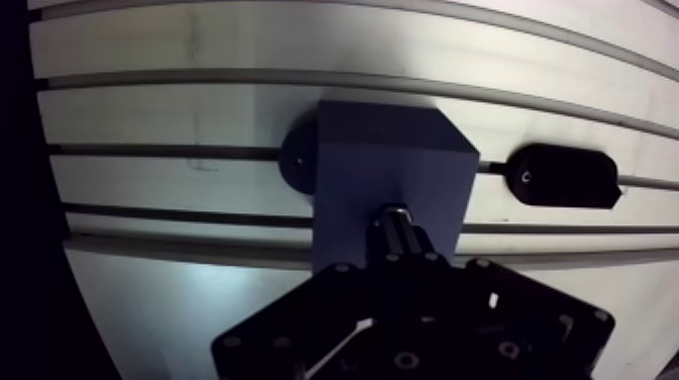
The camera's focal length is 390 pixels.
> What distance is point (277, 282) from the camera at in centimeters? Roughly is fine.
28
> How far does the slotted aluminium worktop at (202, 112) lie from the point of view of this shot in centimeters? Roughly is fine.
23
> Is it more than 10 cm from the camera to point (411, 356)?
nope
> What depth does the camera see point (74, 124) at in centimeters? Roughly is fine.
23
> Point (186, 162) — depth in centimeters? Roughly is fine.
24
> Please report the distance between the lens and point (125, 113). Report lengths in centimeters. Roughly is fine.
23
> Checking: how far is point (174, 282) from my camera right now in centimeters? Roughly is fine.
28
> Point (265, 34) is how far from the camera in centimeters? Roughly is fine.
21
